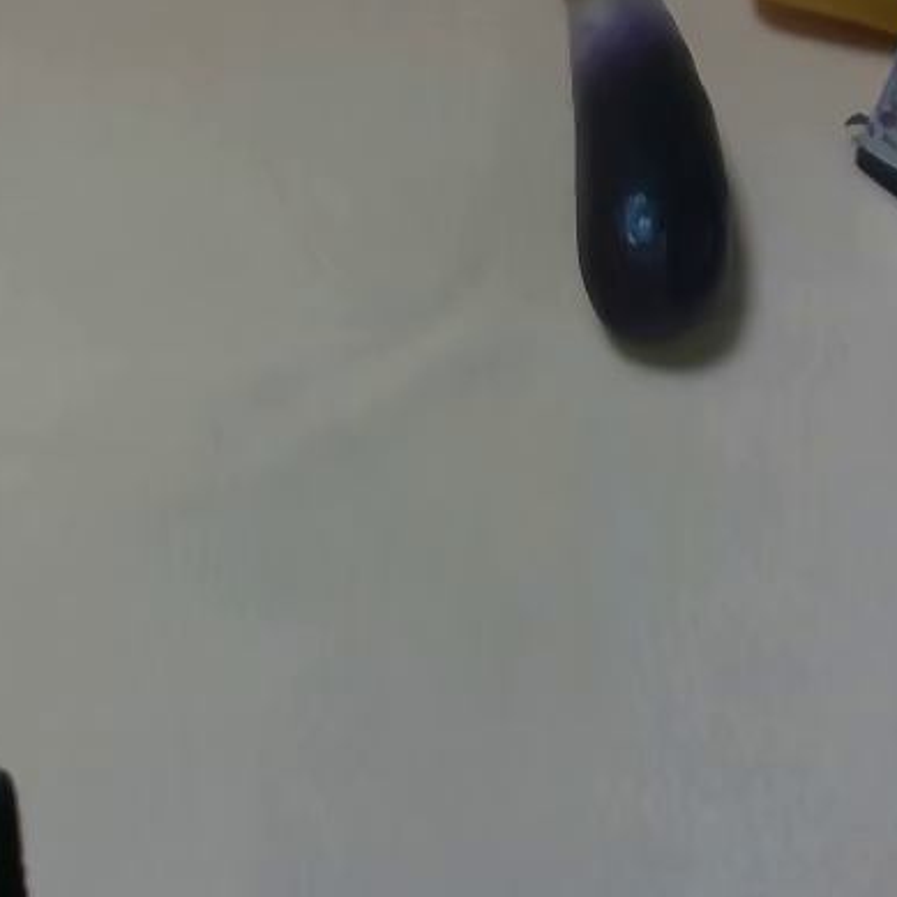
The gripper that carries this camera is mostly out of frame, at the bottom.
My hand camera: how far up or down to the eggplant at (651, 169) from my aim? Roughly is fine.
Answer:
2 cm up.
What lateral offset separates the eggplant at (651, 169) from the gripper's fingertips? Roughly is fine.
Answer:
6 cm right.
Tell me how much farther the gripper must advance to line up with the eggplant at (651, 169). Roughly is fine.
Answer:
About 26 cm.
